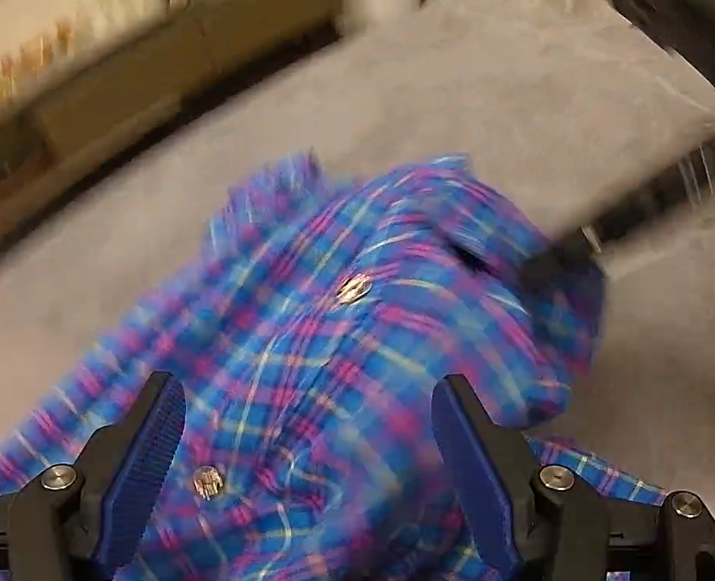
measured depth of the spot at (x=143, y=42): 1218 mm
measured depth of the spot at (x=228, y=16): 1365 mm
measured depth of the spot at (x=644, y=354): 234 mm
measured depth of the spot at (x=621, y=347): 240 mm
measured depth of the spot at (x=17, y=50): 1198 mm
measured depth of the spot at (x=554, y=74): 439 mm
